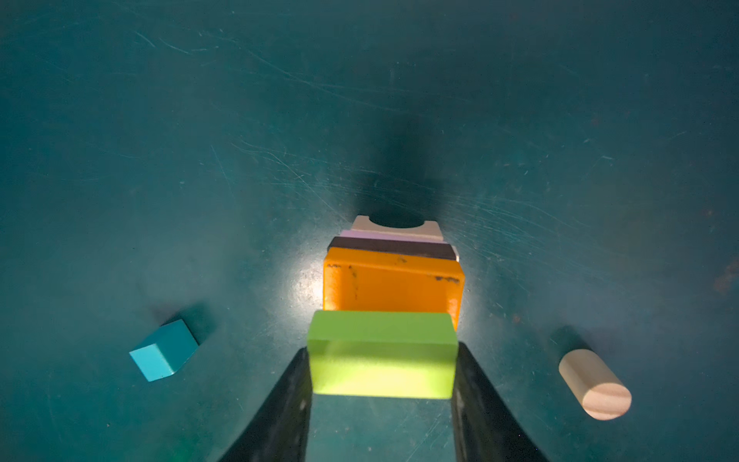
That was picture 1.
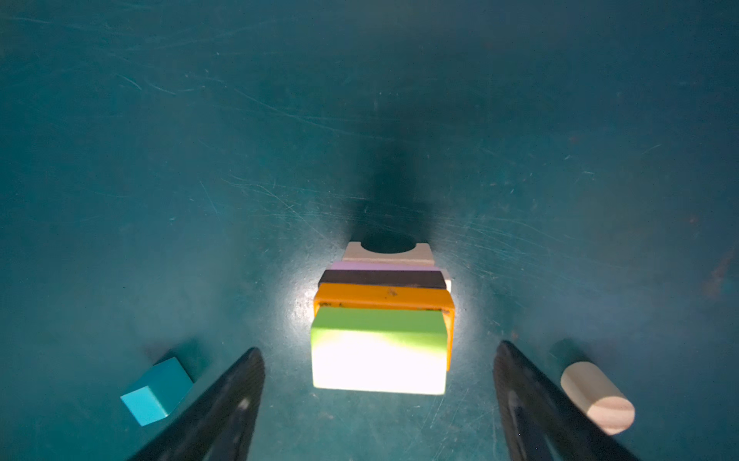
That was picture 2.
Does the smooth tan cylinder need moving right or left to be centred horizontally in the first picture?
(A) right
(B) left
B

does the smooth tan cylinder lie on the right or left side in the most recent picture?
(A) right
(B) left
A

